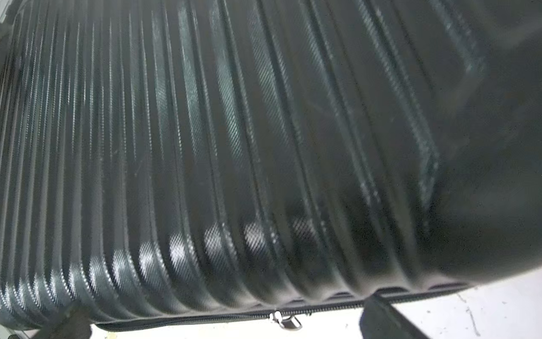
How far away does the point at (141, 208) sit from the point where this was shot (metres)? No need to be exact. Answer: 0.14
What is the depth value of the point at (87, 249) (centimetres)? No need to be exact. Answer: 14
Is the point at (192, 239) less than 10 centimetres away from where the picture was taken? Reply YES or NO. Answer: NO.
